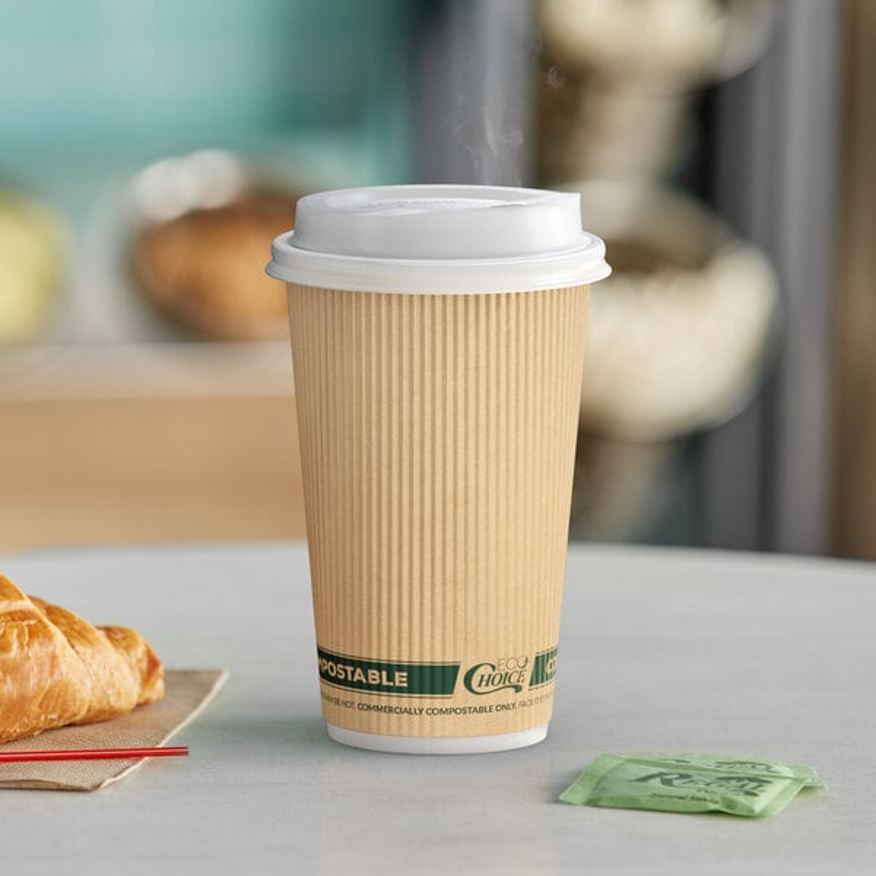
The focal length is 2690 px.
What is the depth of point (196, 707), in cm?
76.6
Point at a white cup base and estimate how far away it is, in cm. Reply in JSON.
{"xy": [438, 745], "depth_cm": 72.3}
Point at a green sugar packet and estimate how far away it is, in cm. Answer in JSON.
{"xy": [691, 784], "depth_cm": 68.8}
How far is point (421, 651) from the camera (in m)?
0.72
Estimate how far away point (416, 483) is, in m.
0.72
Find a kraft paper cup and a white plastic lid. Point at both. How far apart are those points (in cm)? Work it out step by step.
Kraft paper cup: pixel (435, 453), depth ≈ 71.9 cm
White plastic lid: pixel (440, 241), depth ≈ 70.7 cm
Offset across the image ≈ 5.6 cm
Depth offset = 71.9 − 70.7 = 1.2 cm
Distance = √(offset across the image² + depth offset²) = √(5.6² + 1.2²) = 5.7 cm
